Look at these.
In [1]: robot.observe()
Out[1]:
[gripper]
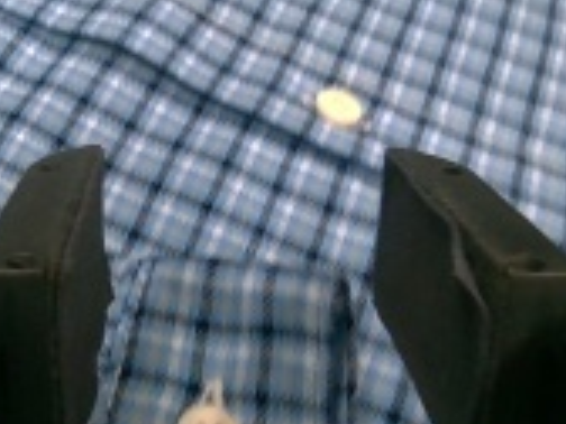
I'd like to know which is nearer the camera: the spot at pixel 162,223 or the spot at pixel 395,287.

The spot at pixel 395,287.

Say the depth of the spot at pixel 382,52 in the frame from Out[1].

About 0.171 meters.

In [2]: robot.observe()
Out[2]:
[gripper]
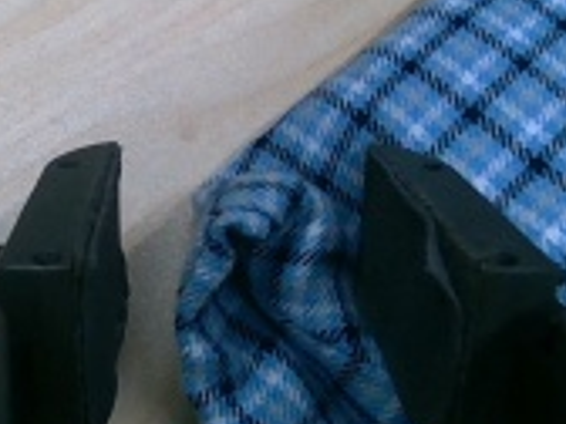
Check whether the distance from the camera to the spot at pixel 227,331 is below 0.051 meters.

No.

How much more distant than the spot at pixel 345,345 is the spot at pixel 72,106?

About 0.024 meters.

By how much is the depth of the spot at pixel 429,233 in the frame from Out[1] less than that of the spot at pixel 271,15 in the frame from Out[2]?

0.041 meters.

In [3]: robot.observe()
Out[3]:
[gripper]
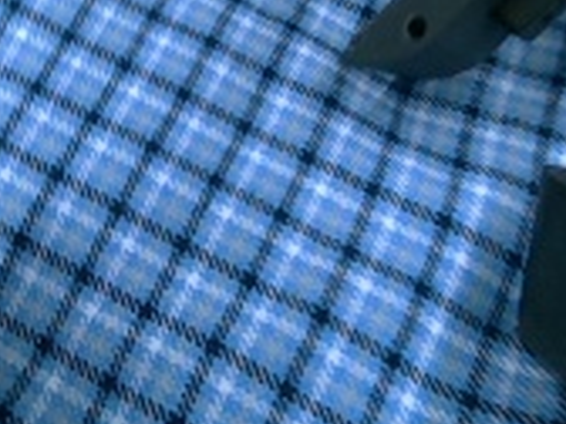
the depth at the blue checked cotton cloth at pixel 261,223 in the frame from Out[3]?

About 0.110 meters.

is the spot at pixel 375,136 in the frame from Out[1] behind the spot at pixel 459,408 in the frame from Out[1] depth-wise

Yes.

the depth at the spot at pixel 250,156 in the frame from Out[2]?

About 0.097 meters.

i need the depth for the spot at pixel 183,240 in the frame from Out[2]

About 0.101 meters.

